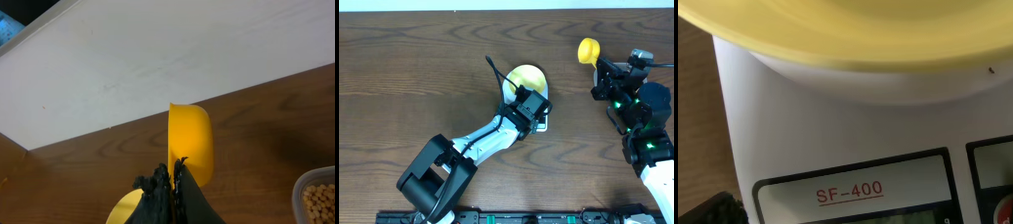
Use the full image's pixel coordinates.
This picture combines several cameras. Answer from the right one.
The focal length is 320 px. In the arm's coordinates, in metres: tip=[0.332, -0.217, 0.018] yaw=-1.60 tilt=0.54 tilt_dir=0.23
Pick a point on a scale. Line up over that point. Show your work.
Scale: at (844, 138)
Spot straight below the gripper: (876, 202)
Error right in the picture ≈ -0.011 m
Error up in the picture ≈ 0.020 m
Picture right, in the arm's axes = (cos(yaw), sin(yaw)) = (cos(-1.60), sin(-1.60)) = (-0.029, -1.000)
Picture up, in the arm's axes = (-sin(yaw), cos(yaw)) = (1.000, -0.029)
Move = error right × picture right + error up × picture up = -0.011 × (-0.029, -1.000) + 0.020 × (1.000, -0.029) = (0.020, 0.010) m
New position = tip + move = (0.332, -0.217) + (0.020, 0.010) = (0.352, -0.207) m
Distance to move = √(0.020² + 0.010²) = 0.022 m
Lined up before the move (within 0.02 m)? 0.022 ≥ 0.02, so no
